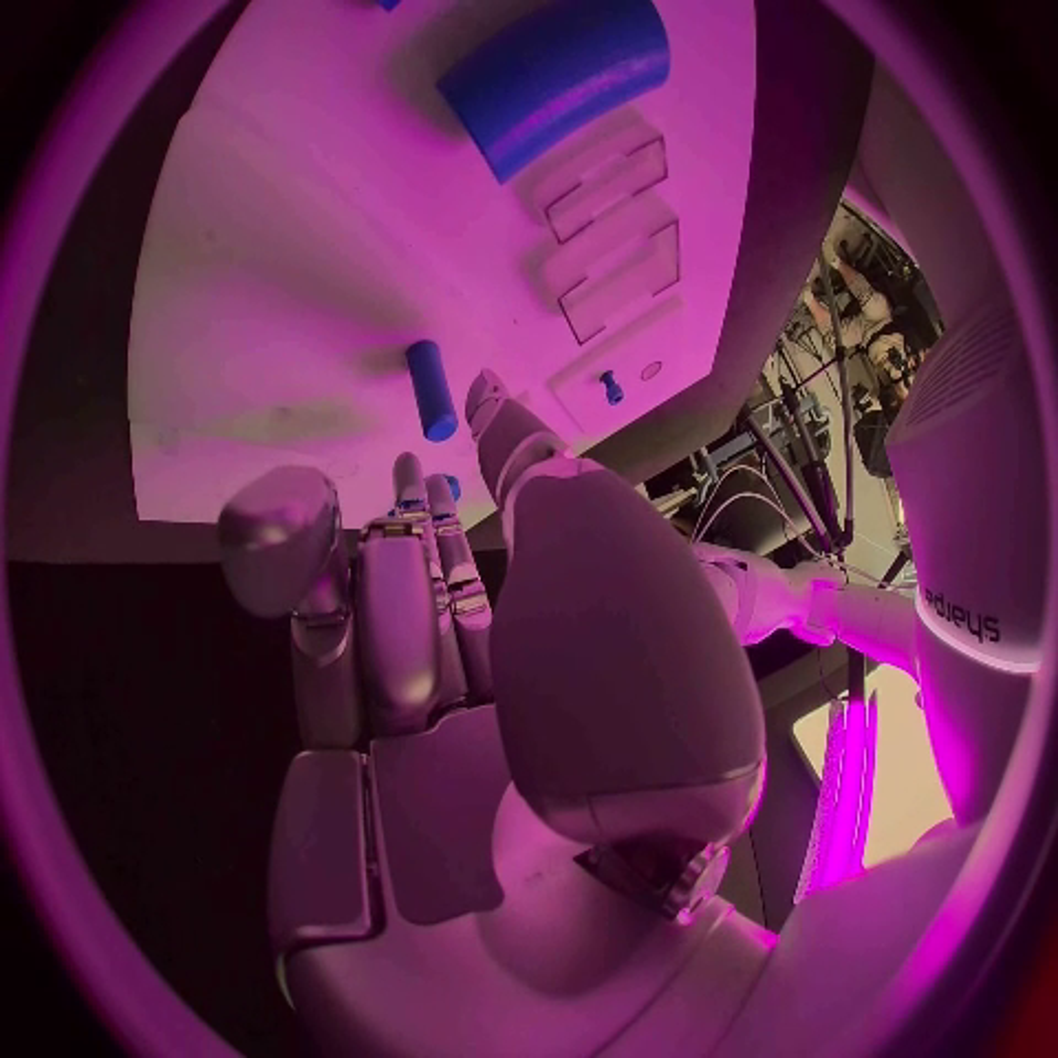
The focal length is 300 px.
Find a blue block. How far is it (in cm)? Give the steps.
Pixel: (439, 419)
Edges: (419, 341), (444, 440)
Span in pixels = √((444 − 419)² + (440 − 341)²) = 102 px
Actual span ≈ 4.4 cm
Depth = focal length × actual span ÷ span in pixels = 300 × 4.4 ÷ 102 = 12.9 cm
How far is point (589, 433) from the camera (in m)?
0.31
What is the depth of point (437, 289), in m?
0.12
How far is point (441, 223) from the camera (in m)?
0.09
